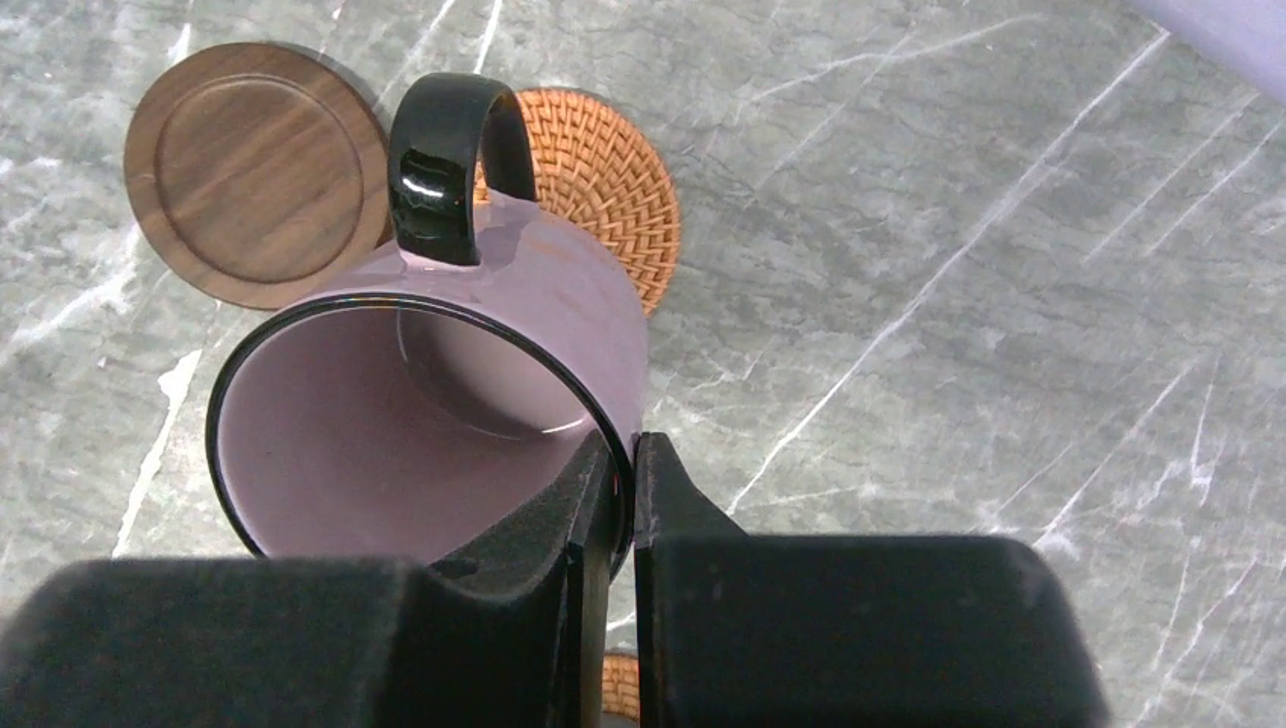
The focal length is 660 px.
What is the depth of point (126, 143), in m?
0.221
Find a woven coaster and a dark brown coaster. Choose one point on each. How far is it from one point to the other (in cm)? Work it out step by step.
Woven coaster: pixel (604, 185), depth ~ 24.0 cm
Dark brown coaster: pixel (257, 175), depth ~ 22.7 cm
Difference in the image plane ~ 12.0 cm
Depth difference = 24.0 - 22.7 = 1.3 cm
Total distance = sqrt(difference in the image plane**2 + depth difference**2) = sqrt(12.0**2 + 1.3**2) = 12.1 cm
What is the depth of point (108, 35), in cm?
22.0
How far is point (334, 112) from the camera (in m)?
0.225
